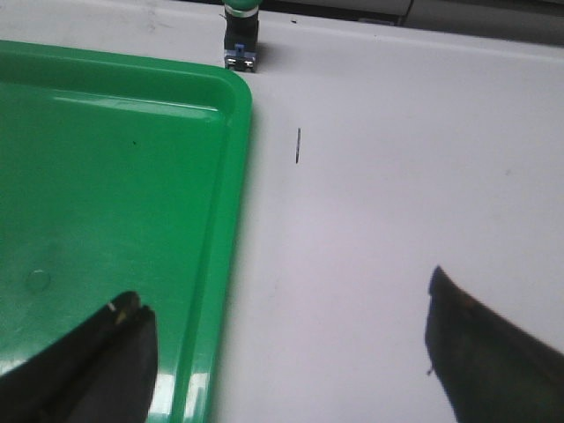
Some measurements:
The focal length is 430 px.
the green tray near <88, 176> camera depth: 0.345 metres
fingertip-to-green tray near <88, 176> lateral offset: left by 0.156 metres
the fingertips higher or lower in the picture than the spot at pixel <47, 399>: higher
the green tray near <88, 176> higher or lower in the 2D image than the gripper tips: higher
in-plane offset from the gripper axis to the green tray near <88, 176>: left by 0.156 metres and down by 0.032 metres
